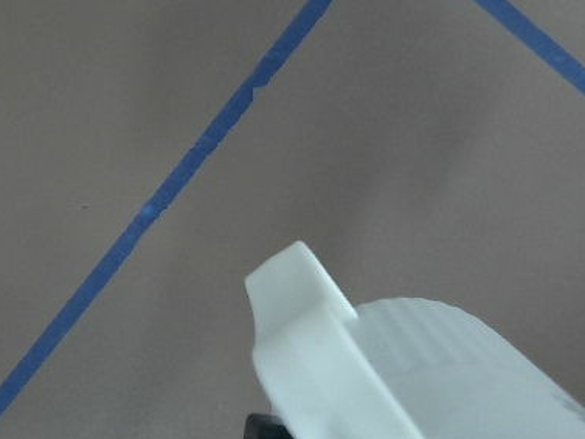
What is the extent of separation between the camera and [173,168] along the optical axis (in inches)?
14.02

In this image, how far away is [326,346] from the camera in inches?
6.03

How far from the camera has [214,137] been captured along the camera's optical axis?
354 mm

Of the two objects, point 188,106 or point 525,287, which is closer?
point 188,106

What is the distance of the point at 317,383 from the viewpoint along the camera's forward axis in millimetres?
149

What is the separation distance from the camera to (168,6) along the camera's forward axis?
337mm

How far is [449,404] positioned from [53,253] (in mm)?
258

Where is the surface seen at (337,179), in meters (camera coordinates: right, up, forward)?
(0.022, 0.020, 0.364)

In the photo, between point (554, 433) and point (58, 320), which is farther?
point (58, 320)

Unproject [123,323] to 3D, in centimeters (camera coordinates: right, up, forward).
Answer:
(-8.8, -5.4, 37.4)

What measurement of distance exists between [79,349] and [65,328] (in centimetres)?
1.4

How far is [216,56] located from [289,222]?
91mm

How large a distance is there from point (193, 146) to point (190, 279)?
0.07 m

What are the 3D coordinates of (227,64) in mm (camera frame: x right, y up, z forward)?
(-32, 75, 346)

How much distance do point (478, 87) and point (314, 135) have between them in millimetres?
83

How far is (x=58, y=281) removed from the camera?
365mm

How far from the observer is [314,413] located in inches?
5.77

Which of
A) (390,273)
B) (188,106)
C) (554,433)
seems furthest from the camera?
(390,273)

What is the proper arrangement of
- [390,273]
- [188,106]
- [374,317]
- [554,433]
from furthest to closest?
[390,273] → [188,106] → [374,317] → [554,433]

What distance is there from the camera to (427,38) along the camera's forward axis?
35.1 cm

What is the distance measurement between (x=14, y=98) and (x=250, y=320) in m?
0.16

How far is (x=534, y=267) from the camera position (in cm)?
38.4

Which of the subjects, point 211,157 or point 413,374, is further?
point 211,157
